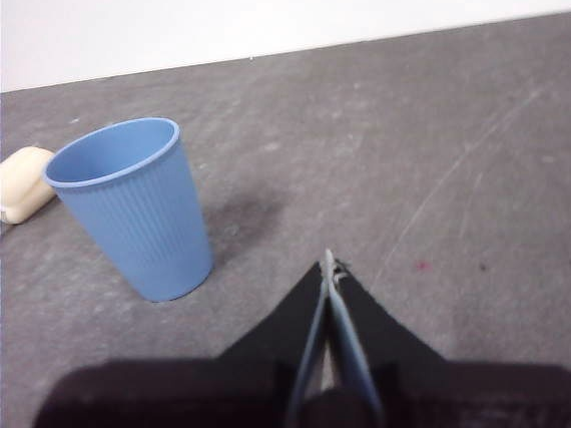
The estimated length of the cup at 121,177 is 12.0 cm.
